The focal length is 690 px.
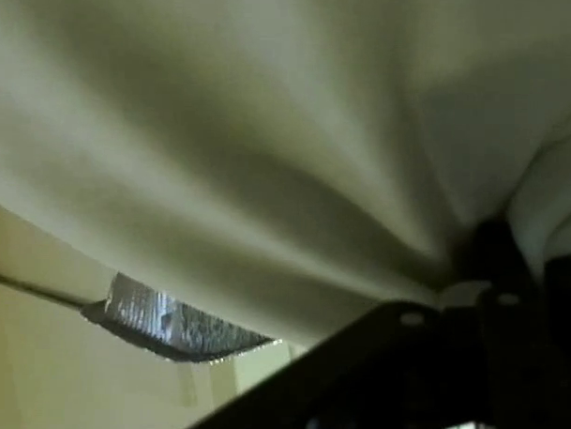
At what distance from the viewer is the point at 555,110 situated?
14.3 centimetres

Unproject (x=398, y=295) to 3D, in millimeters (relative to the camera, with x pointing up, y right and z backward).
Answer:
(-20, 27, -165)

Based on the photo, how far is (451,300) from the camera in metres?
0.140

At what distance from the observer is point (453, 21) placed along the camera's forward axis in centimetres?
13.9

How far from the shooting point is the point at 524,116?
144 millimetres

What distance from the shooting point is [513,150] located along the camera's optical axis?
14.8 cm

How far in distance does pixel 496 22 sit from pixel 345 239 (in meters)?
0.061

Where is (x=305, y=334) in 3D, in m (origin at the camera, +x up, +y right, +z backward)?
(-0.030, 0.005, -0.178)

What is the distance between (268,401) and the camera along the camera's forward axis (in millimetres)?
101

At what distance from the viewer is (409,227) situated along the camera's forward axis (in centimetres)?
15.6

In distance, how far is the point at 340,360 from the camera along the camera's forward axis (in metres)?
0.108

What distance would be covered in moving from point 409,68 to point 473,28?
1.7cm

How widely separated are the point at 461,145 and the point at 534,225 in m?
0.025

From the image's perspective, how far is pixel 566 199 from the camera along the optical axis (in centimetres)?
13.6

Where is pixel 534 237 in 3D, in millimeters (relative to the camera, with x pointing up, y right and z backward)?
(-5, 53, -142)
